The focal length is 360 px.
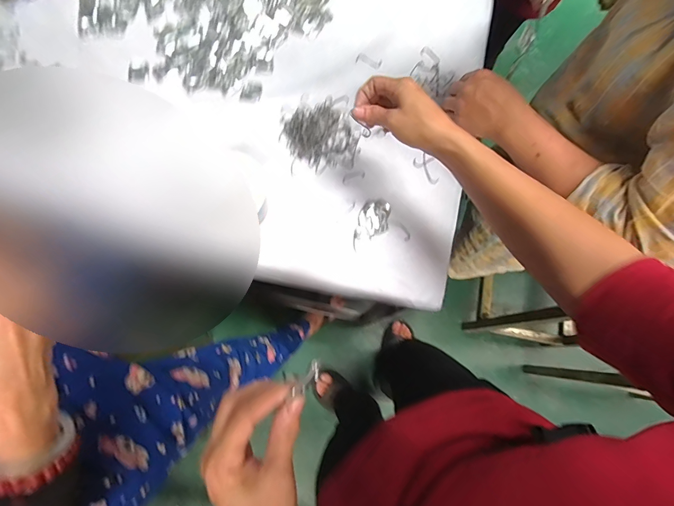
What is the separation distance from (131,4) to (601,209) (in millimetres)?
759

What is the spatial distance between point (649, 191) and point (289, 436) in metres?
0.398

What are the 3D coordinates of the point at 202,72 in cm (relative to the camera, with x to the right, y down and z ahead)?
(-21.2, -28.3, 57.4)

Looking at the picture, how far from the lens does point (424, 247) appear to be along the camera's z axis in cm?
53.0

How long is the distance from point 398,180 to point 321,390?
88.1 cm

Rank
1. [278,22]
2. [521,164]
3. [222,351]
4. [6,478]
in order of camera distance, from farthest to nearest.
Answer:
[222,351], [278,22], [521,164], [6,478]

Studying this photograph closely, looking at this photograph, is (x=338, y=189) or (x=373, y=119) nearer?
(x=373, y=119)

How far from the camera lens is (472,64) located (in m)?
0.590

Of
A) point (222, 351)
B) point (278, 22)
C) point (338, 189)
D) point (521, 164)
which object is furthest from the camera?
point (222, 351)

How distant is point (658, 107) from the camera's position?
0.376 metres

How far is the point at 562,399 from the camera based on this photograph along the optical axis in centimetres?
123.7

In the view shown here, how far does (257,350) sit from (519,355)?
36.92 inches

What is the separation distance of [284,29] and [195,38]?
145 mm

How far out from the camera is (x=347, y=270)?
512 millimetres

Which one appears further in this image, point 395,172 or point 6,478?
point 395,172

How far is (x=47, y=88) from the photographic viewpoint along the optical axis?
572mm

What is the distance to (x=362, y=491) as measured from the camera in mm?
346

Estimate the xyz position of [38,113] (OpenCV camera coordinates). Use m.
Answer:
(-0.457, -0.214, 0.560)

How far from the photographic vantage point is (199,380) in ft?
2.241

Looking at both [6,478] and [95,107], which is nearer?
[6,478]

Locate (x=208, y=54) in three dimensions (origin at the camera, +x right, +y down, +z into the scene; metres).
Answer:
(-0.205, -0.316, 0.581)

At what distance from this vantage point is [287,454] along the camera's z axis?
25.0 centimetres

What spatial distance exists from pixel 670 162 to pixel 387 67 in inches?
16.11
